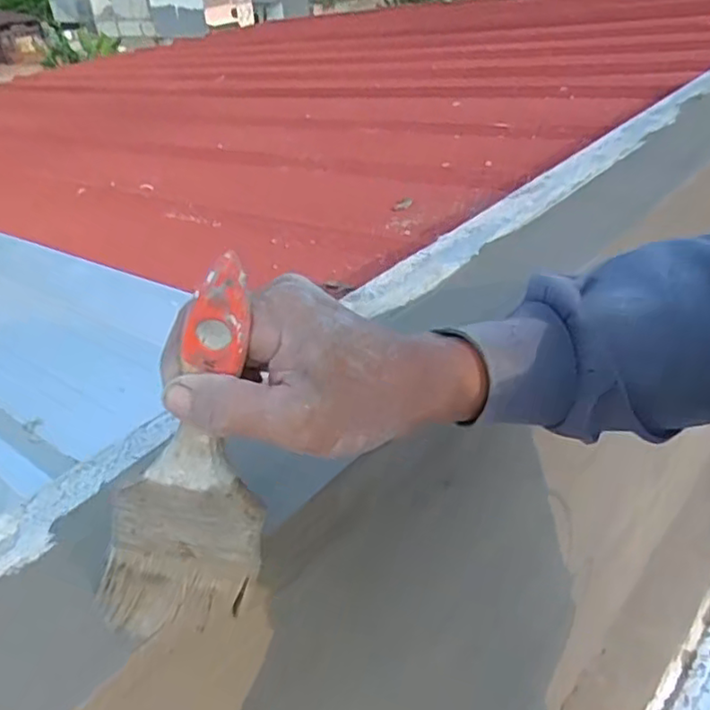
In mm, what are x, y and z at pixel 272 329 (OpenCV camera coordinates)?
(-34, -11, 264)

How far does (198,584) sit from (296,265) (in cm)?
61.3

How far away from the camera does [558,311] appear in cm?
30.1

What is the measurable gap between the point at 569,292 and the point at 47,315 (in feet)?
2.419

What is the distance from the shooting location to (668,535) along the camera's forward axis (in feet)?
4.450

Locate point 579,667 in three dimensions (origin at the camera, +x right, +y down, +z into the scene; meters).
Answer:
(0.396, 0.550, 1.138)

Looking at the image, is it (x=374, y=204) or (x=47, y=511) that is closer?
(x=47, y=511)

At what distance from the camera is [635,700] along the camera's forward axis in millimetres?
1147

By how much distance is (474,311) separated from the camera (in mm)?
592

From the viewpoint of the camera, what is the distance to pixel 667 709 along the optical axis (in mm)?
1145

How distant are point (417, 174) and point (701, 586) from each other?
100.1 centimetres

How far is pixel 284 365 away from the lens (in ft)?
0.888

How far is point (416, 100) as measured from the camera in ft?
5.600

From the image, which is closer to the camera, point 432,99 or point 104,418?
point 104,418

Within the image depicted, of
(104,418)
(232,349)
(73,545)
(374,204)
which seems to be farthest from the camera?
(374,204)

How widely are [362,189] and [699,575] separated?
103.3 centimetres

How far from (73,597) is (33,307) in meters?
0.615

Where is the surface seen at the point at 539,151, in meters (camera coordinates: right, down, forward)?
(0.342, -0.377, 1.198)

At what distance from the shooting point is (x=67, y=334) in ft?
2.575

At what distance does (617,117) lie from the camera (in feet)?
4.546

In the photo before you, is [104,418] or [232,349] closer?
[232,349]

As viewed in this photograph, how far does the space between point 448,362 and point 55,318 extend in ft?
2.261

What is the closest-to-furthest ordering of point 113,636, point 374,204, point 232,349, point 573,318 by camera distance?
point 232,349, point 573,318, point 113,636, point 374,204
